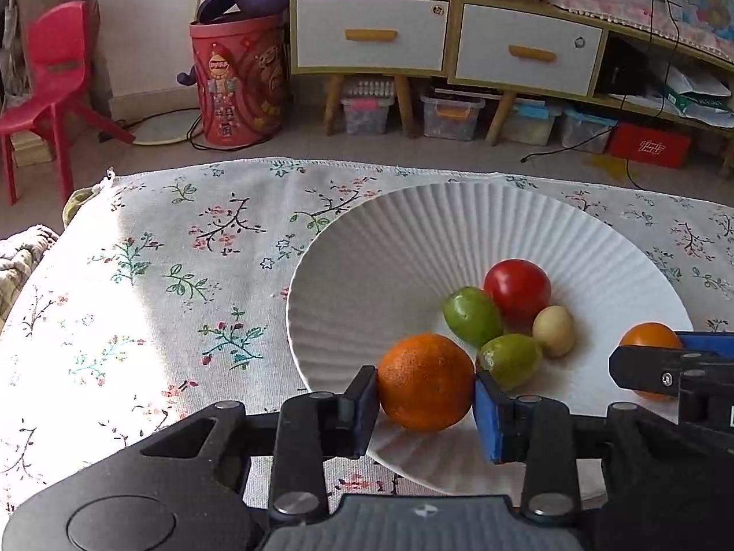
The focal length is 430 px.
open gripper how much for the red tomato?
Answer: 3.5 cm
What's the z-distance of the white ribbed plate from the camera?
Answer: 26.4 cm
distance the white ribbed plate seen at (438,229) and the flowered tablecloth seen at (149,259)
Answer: 19.3 cm
